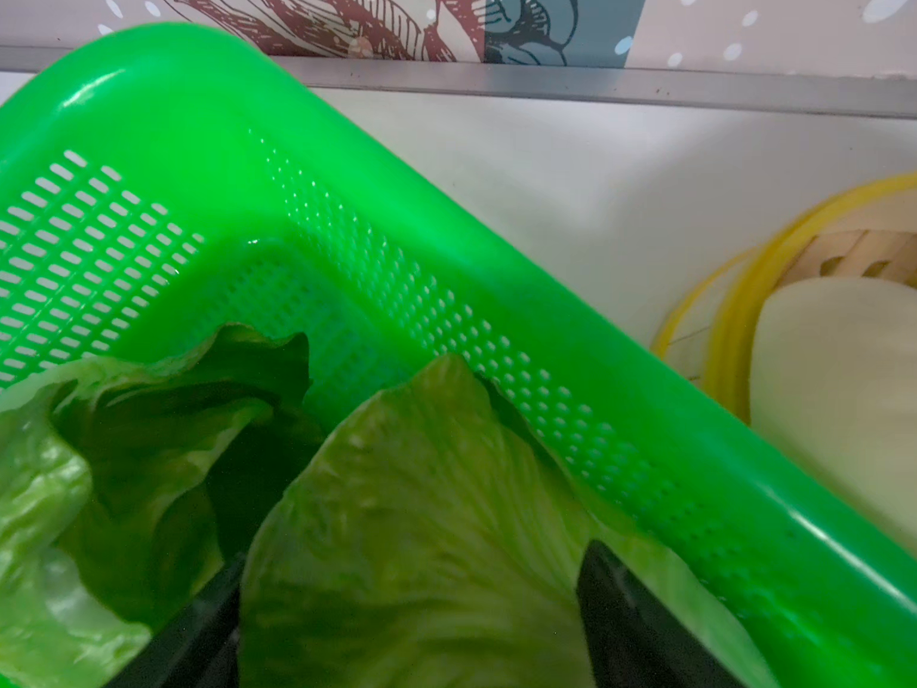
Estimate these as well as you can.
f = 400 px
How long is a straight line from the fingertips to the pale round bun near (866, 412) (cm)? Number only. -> 11.9
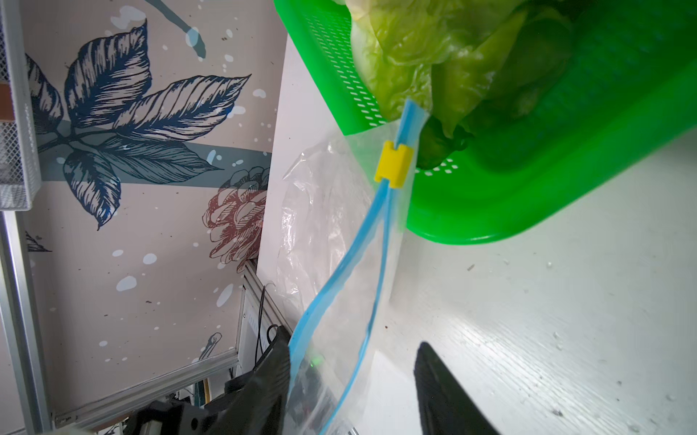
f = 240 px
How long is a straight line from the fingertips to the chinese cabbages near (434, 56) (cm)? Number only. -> 14.3
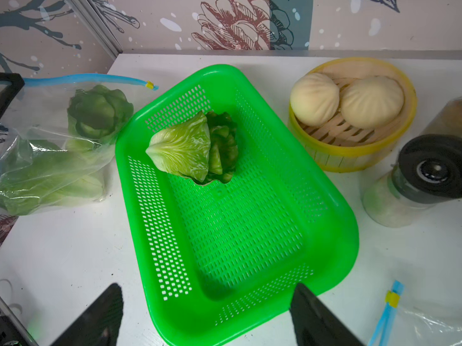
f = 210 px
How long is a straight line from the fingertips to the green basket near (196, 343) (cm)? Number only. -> 19.1
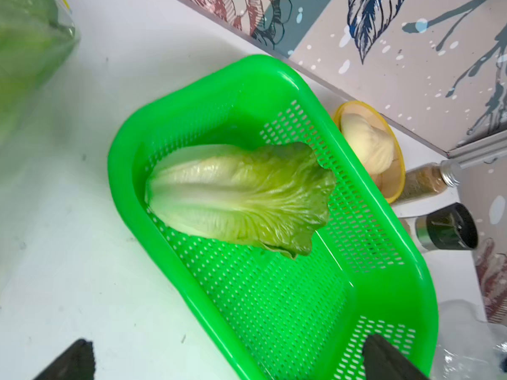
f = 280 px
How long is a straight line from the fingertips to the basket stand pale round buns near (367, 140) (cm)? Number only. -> 38.0
